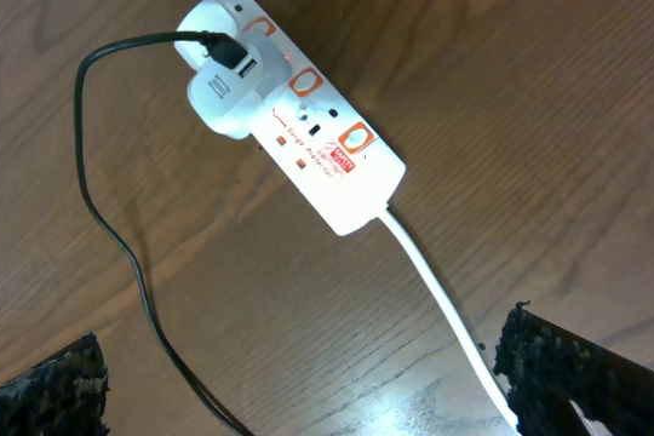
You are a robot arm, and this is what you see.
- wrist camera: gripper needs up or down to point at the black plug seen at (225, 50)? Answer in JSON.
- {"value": "up"}
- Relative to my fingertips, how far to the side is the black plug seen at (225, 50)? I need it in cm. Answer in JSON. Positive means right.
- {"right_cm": -4.0}
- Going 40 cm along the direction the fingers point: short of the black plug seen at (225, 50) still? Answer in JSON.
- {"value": false}
